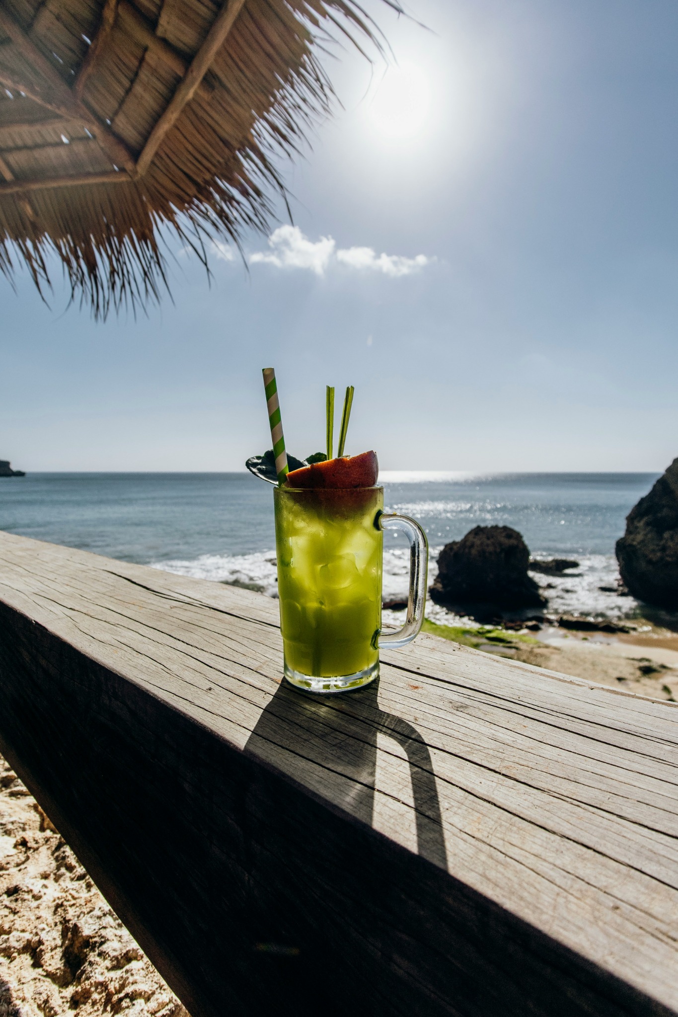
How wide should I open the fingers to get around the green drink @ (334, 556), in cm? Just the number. 10.2
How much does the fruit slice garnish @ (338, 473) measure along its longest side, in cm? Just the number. 6.3
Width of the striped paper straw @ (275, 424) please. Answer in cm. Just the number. 0.7
